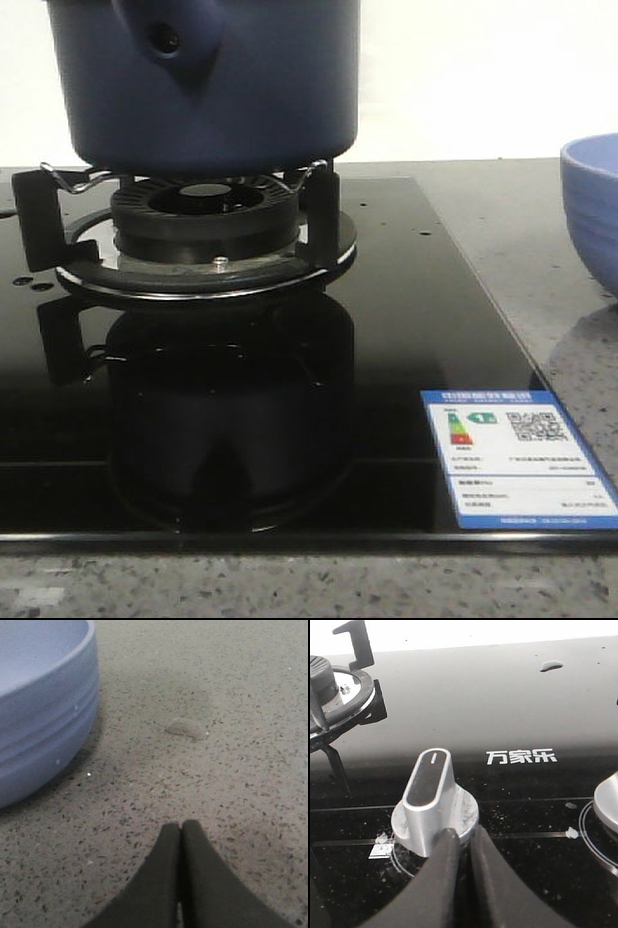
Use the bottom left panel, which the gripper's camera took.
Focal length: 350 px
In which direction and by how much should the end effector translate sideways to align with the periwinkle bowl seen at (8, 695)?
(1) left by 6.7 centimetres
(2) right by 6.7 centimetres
1

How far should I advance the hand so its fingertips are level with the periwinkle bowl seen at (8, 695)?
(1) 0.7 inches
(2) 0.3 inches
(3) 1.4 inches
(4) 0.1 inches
3

